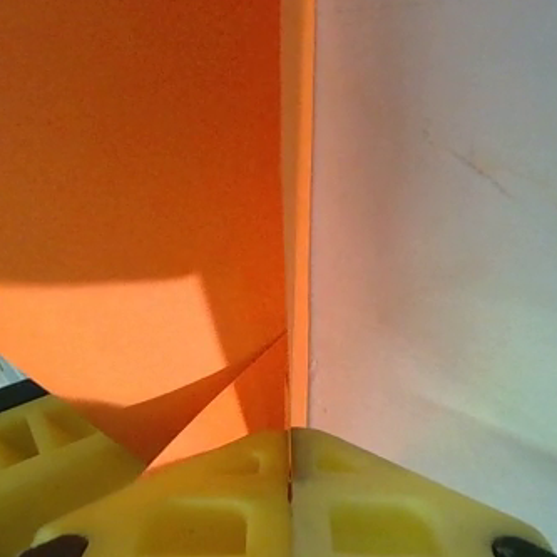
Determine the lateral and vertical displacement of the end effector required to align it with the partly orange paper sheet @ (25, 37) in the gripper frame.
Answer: 1.5 inches left and 2.1 inches up in the gripper's frame.
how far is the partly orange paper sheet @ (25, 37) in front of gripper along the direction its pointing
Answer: Roughly 1.1 inches ahead of the tips.
